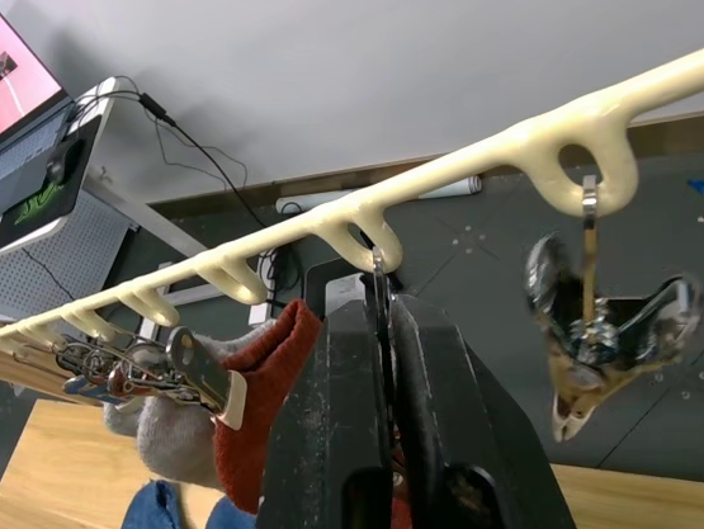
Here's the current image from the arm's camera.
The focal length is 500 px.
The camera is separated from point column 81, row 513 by 441 mm.
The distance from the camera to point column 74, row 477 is 466 mm.
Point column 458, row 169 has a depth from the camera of 90 mm.
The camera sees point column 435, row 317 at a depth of 83 mm.
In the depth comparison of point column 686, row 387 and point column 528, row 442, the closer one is point column 528, row 442.
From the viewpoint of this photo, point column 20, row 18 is 1072 mm away.
